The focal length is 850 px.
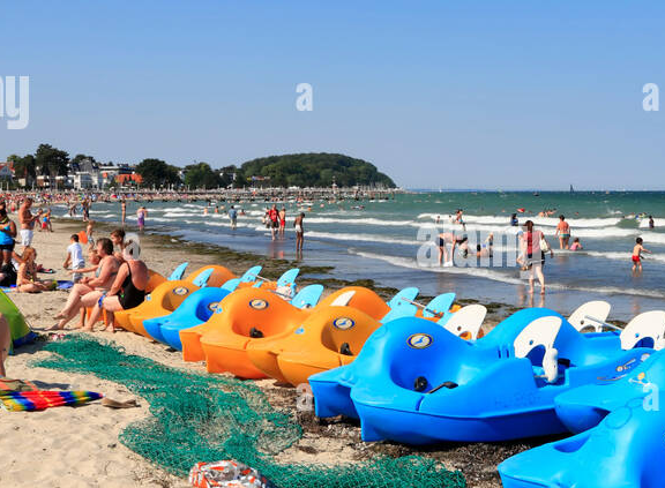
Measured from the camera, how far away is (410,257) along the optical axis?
103ft

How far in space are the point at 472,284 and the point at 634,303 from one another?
4.89 m

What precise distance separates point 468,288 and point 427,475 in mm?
14048

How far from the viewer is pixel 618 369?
702cm

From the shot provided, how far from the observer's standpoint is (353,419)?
800cm

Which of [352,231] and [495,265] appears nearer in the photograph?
[495,265]

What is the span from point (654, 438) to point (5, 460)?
471cm

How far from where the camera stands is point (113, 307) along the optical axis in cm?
1276

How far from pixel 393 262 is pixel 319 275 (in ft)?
18.5

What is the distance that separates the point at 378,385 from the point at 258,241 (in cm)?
3468

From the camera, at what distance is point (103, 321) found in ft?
43.1

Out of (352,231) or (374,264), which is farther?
(352,231)

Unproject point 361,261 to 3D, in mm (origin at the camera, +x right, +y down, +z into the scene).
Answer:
(1080, 621, 29817)

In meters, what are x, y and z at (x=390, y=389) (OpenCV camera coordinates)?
(0.48, 1.18, 6.85)

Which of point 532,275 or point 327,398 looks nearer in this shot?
point 327,398

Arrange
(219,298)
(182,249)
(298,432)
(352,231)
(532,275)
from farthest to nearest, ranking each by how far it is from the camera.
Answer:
(352,231) > (182,249) > (532,275) > (219,298) > (298,432)

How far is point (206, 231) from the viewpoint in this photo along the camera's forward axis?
50.9 meters

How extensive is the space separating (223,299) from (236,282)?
122 cm

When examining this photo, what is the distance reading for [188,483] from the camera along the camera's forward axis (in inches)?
251

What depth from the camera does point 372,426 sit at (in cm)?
700

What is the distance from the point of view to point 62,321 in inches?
499

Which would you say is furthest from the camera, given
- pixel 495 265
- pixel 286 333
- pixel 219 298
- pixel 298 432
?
pixel 495 265

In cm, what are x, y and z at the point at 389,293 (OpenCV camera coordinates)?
(132, 113, 1929)
